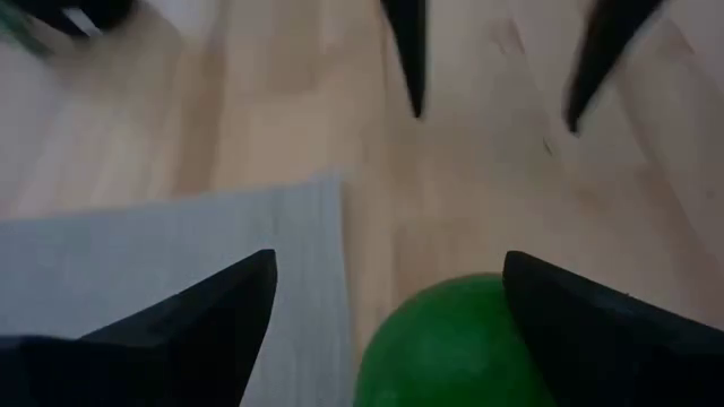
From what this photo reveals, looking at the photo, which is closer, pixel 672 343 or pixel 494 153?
pixel 672 343

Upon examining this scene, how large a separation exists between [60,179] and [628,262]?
343mm

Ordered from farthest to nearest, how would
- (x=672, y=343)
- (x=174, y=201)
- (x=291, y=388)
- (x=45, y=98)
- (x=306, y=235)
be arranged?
(x=45, y=98)
(x=174, y=201)
(x=306, y=235)
(x=291, y=388)
(x=672, y=343)

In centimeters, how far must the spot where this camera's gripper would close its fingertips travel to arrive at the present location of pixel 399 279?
7.3

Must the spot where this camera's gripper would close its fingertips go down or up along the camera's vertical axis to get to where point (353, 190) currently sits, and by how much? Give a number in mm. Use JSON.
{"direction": "up", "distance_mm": 28}

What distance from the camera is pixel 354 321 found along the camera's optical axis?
174 mm

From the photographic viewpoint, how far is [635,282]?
164 millimetres

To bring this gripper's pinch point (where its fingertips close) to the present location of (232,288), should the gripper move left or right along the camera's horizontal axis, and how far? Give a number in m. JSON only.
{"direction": "left", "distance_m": 0.038}

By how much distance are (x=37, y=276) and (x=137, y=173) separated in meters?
0.081

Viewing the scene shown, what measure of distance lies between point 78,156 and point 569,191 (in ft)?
1.038

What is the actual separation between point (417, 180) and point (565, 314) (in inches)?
5.16

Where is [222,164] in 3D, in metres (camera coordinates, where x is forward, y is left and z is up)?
(0.232, 0.090, 0.027)

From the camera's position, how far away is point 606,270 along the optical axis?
0.168 meters

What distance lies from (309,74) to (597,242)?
205mm

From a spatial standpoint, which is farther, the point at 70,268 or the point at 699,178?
the point at 70,268

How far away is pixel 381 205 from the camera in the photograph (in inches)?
7.92

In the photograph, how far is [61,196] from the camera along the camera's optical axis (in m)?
0.241

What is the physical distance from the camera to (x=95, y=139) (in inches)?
10.28

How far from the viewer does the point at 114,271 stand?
0.207 m

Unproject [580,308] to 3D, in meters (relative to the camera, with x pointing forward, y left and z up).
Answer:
(0.076, -0.045, -0.021)

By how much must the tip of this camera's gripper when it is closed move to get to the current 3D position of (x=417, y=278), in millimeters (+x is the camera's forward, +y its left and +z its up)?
(70, -16, -16)

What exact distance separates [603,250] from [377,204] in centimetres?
11.3

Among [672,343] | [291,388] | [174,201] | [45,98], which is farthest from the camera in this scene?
[45,98]

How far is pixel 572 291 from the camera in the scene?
0.079 metres

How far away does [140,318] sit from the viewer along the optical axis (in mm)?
65

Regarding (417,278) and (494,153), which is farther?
(494,153)

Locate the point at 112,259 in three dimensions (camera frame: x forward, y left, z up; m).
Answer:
(0.211, 0.147, -0.031)
